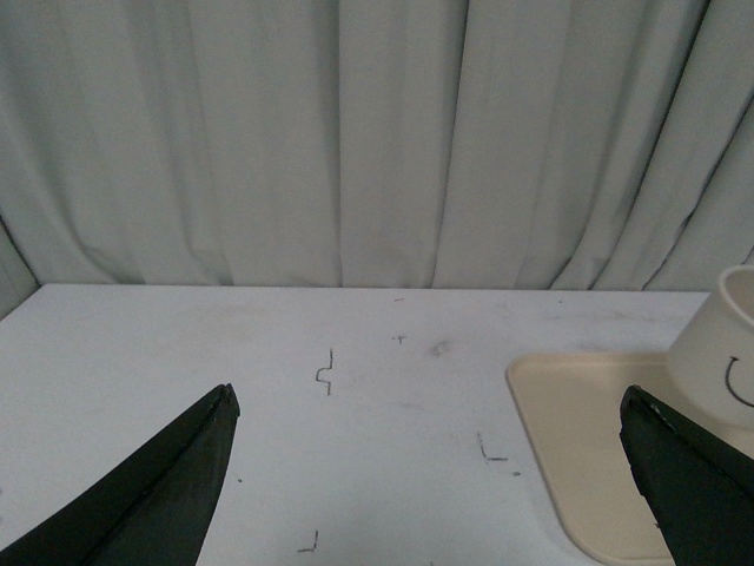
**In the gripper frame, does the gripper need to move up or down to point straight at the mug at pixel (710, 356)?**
Move down.

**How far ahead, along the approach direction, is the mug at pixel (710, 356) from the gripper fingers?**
About 20.8 cm.

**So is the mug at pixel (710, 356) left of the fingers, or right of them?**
The answer is right.

